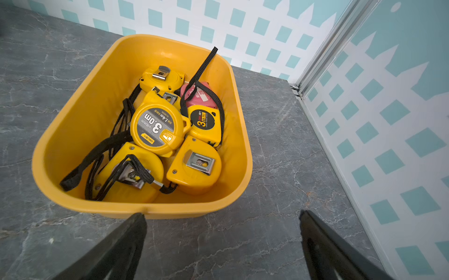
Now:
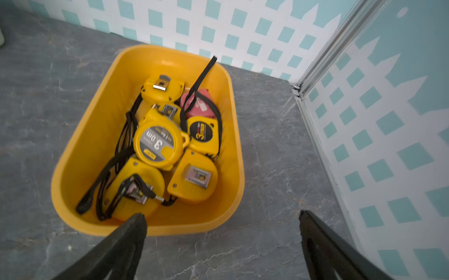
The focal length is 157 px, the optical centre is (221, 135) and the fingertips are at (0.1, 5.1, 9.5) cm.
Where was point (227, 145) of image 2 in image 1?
[230, 133]
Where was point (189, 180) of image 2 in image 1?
[190, 165]
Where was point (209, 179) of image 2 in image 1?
[212, 165]
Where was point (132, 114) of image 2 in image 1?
[130, 102]
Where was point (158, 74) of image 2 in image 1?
[157, 65]
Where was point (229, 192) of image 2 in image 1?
[234, 179]
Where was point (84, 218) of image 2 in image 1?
[70, 193]
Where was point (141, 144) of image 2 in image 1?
[138, 127]
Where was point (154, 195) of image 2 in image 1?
[152, 179]
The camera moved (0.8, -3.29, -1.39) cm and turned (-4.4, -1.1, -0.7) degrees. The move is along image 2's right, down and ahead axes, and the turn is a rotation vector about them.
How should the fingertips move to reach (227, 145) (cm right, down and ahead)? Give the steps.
In image 1: (230, 133)
Lens distortion: small
Corrected for the turn = (230, 133) rotated by (4.4, 1.1, 0.7) degrees = (233, 121)
Parallax in y = 121 - 145 = -24 px
Pixels from centre = 121 - 135 = -14 px
Depth = (focal length * move down - pixels from centre * move ahead) / parallax = (157 * (-3.29) - (-14) * (-1.39)) / (-24) = (-516.53 - 19.46) / (-24) = -535.99 / (-24) = 22.3 cm
Right of the camera = (x - centre x) * depth / focal length = (227 - 221) * 22.3 / 157 = 0.9 cm
Down from the camera = (y - centre y) * depth / focal length = (145 - 135) * 22.3 / 157 = 1.4 cm
From the fingertips = (right, down, depth) - fingertips = (0.9, 1.4, 22.3) - (0.1, 5.1, 9.5) = (0.8, -3.7, 12.8) cm
Is that point where the fingertips would close? no
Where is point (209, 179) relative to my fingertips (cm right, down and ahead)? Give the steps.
In image 1: (212, 165)
Lens distortion: small
Corrected for the turn = (212, 165) rotated by (4.4, 1.1, 0.7) degrees = (215, 153)
Parallax in y = 153 - 179 = -26 px
Pixels from centre = 153 - 135 = 18 px
Depth = (focal length * move down - pixels from centre * move ahead) / parallax = (157 * (-3.29) - 18 * (-1.39)) / (-26) = (-516.53 - (-25.02)) / (-26) = -491.51 / (-26) = 18.9 cm
Right of the camera: about -1.4 cm
Down from the camera: about 4.9 cm
From the fingertips = (right, down, depth) - fingertips = (-1.4, 4.9, 18.9) - (0.1, 5.1, 9.5) = (-1.5, -0.2, 9.4) cm
Is that point where the fingertips would close? no
